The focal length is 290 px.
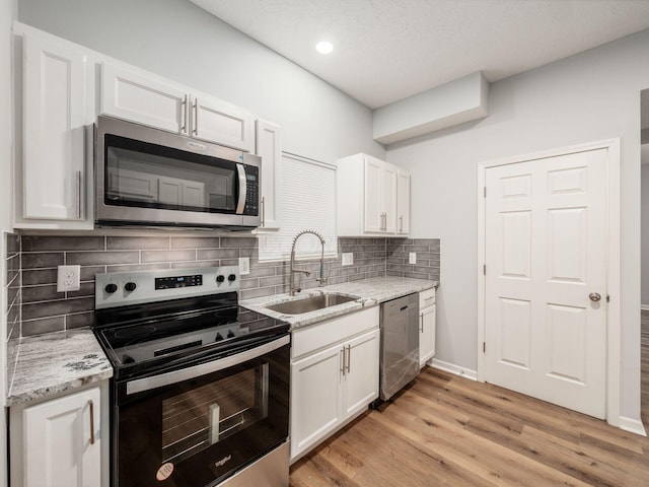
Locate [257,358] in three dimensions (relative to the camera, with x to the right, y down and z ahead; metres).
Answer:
(-0.33, 0.56, 1.42)

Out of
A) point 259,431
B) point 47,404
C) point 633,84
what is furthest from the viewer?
point 633,84

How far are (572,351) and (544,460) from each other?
0.96 metres

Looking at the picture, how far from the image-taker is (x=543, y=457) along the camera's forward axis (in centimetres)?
187

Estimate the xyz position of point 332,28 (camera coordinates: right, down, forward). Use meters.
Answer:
(0.05, -1.52, 2.09)

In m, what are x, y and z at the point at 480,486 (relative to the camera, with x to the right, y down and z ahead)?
(0.87, 1.35, 1.64)

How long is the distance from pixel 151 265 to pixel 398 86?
2672 millimetres

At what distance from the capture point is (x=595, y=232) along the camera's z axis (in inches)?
88.8

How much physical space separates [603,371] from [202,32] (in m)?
3.76

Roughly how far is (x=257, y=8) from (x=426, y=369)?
3446 mm

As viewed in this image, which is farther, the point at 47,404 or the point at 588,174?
the point at 588,174

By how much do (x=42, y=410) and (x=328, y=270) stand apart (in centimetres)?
215

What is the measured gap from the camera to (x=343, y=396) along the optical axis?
1993mm

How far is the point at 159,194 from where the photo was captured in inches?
54.6

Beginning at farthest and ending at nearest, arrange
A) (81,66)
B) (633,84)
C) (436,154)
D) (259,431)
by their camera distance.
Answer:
(436,154), (633,84), (259,431), (81,66)

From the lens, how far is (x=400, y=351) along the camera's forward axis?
2.48 metres

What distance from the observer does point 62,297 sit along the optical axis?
1.41 m

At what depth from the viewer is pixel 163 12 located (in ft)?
5.77

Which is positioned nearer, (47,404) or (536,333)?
(47,404)

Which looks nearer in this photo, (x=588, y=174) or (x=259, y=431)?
(x=259, y=431)

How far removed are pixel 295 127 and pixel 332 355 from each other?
1852mm

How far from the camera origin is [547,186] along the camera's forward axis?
2.47m

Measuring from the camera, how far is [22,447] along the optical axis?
88 centimetres
